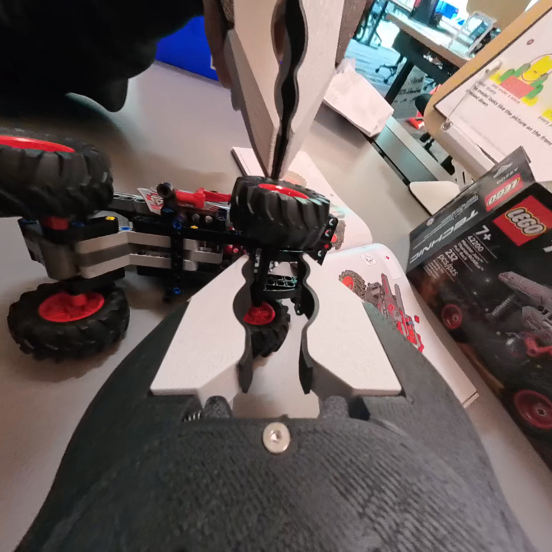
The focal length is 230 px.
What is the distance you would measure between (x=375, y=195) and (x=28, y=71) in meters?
0.429

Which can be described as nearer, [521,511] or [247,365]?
[247,365]

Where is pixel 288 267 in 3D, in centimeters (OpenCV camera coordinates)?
(1.3, -0.9, 22.8)

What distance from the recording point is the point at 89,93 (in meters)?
0.244

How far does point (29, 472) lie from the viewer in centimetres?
12.3

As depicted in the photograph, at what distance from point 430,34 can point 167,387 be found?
2.552 m

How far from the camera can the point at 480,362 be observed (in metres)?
0.241

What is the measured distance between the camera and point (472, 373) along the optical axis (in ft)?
0.797

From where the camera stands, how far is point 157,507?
41 mm

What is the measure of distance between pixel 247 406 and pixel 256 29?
0.219m

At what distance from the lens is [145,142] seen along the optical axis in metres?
0.283

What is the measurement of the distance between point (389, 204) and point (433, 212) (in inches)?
3.40

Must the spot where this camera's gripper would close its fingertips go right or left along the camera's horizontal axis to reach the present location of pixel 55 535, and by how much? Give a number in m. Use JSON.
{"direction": "left", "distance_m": 0.037}

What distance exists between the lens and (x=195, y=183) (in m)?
0.271

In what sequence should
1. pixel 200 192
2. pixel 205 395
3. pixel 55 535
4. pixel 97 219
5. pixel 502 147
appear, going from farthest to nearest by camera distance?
pixel 502 147, pixel 200 192, pixel 97 219, pixel 205 395, pixel 55 535

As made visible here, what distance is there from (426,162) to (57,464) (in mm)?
692

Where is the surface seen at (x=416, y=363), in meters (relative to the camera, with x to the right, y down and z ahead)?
(0.042, 0.026, 0.070)

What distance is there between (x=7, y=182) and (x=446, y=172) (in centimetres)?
66.9

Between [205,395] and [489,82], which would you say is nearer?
[205,395]

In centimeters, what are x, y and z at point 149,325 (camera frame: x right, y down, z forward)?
(-9.6, 3.8, 17.7)

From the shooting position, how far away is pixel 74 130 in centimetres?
25.9

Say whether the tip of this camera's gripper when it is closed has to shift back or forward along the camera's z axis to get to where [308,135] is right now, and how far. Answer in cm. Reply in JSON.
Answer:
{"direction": "forward", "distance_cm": 26.4}

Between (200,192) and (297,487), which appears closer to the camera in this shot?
(297,487)

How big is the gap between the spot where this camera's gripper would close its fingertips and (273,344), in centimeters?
6.4

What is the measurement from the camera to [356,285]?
243 mm

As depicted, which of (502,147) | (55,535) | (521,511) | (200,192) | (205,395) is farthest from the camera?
(502,147)

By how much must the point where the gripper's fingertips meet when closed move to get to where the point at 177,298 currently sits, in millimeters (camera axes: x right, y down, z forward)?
(-82, 33, 40)
